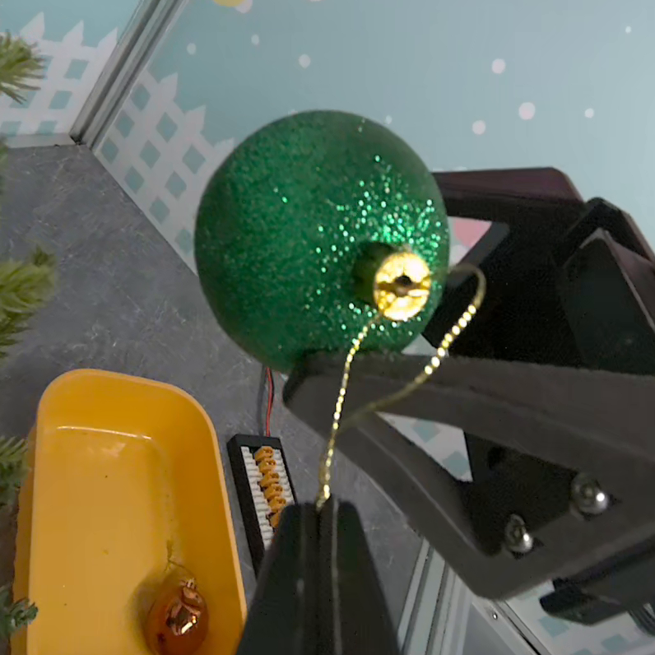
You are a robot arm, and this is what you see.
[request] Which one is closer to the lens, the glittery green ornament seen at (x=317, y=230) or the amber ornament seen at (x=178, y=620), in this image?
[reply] the glittery green ornament
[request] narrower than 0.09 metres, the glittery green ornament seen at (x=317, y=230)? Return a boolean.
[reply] true
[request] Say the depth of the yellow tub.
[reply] ~0.530 metres
